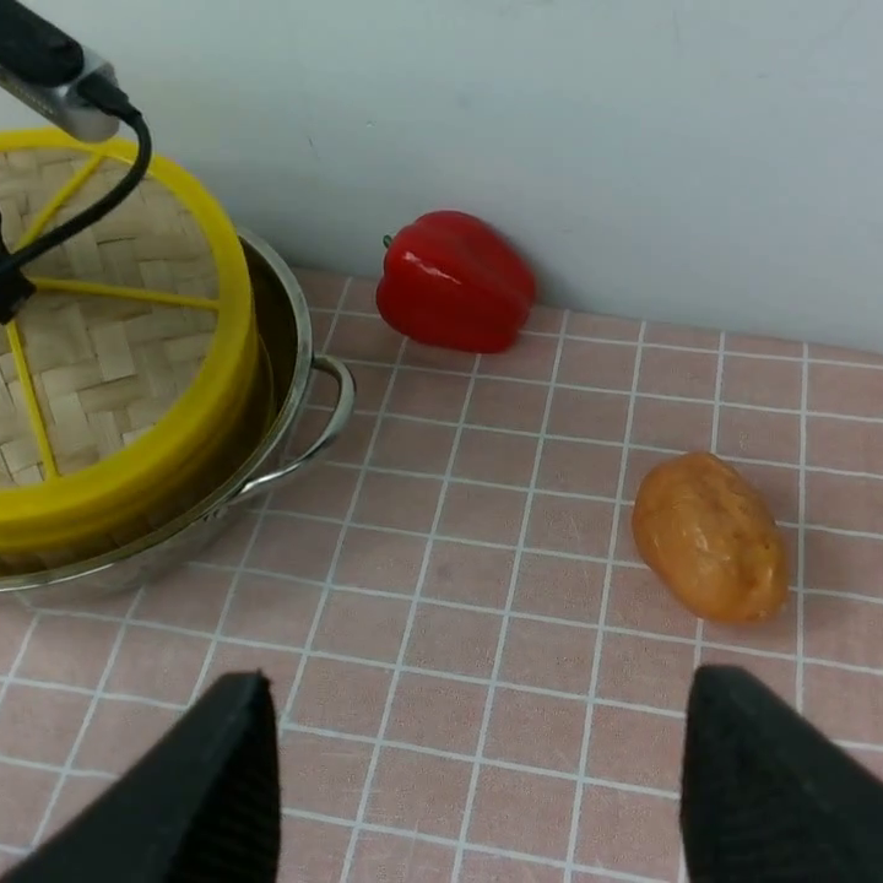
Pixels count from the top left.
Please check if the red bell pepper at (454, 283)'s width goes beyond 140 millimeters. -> no
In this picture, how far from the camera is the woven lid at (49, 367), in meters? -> 0.559 meters from the camera.
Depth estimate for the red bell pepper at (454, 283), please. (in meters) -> Its depth is about 0.639 meters.
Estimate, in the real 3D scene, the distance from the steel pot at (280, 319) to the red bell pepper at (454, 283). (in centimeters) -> Straight line: 10.2 centimeters.
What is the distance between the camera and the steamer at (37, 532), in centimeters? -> The camera is 52.9 centimeters from the steamer at (37, 532).
